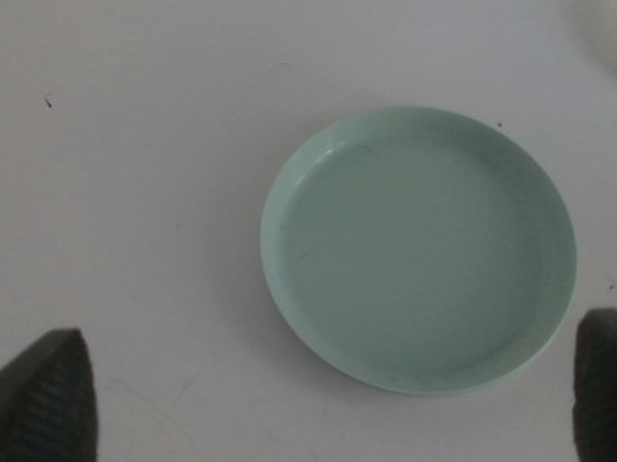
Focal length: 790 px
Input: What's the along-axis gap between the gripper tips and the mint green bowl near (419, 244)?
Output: 358 mm
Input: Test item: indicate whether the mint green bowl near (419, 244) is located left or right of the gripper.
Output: right
